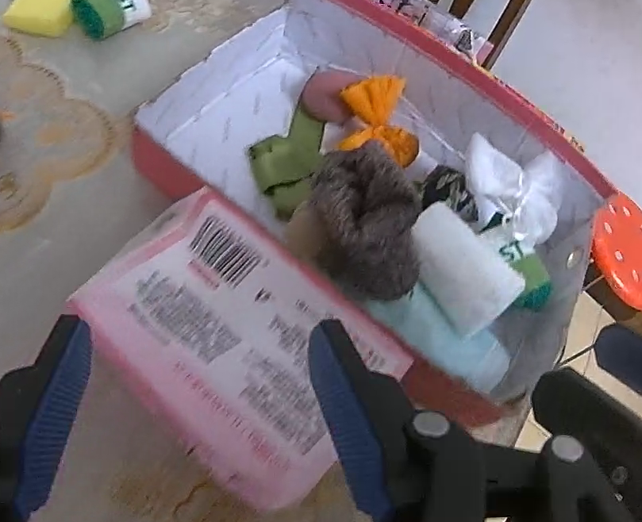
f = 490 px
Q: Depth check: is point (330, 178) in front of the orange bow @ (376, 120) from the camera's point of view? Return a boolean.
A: true
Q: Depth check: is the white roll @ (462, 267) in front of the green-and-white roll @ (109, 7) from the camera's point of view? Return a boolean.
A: true
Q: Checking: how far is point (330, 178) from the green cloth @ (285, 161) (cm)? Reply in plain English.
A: Straight-line distance, point (330, 178) to the green cloth @ (285, 161): 7.1 cm.
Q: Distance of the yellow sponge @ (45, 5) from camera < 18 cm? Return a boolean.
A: false
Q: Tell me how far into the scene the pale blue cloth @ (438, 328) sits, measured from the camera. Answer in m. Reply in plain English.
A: From where the picture was taken, the pale blue cloth @ (438, 328) is about 0.270 m away.
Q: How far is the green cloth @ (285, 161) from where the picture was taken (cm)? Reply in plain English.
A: In this image, the depth of the green cloth @ (285, 161) is roughly 30.9 cm.
